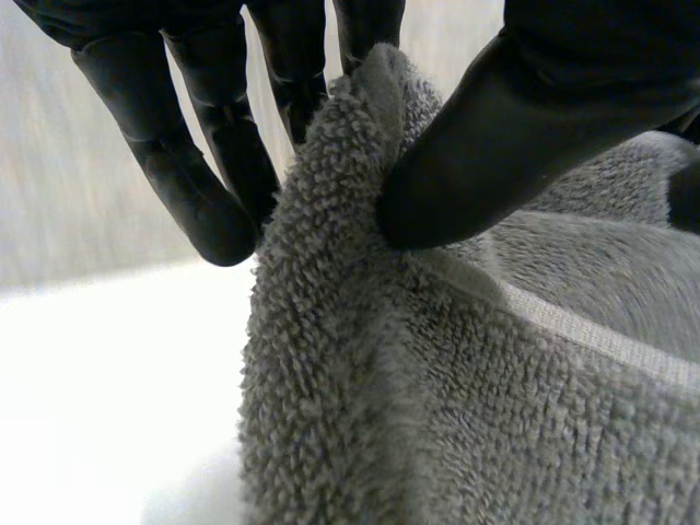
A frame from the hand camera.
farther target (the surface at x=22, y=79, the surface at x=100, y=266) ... surface at x=100, y=266
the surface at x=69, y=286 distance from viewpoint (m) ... 0.539
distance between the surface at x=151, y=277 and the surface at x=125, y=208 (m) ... 0.095
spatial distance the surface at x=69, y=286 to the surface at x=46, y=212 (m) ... 0.095
